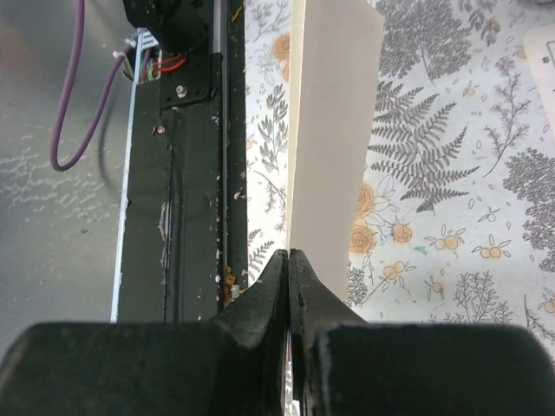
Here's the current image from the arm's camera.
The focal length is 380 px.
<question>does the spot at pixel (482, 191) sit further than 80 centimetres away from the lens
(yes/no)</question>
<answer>no</answer>
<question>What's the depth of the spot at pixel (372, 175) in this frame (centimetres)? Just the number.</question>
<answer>37.4</answer>
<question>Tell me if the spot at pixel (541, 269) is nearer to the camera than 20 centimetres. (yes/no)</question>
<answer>no</answer>
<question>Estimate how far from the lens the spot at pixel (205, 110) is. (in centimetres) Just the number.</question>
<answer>46.1</answer>
